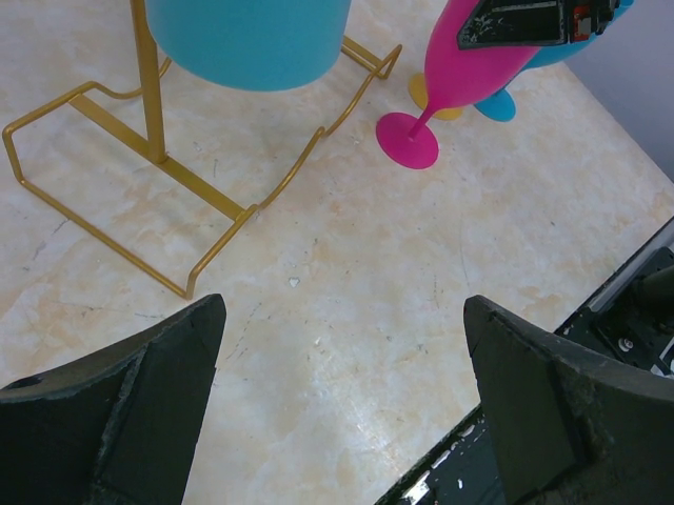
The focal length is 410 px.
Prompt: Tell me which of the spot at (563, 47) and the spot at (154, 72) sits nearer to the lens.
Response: spot at (154, 72)

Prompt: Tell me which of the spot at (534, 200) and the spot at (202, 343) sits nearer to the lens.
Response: spot at (202, 343)

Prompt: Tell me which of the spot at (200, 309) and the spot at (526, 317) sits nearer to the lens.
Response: spot at (200, 309)

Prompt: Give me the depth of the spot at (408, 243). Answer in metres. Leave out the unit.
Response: 0.386

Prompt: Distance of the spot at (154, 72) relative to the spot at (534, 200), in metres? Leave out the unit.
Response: 0.414

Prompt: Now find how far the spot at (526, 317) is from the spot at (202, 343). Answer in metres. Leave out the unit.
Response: 0.348

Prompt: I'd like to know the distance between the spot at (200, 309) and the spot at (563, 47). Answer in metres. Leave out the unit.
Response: 0.380

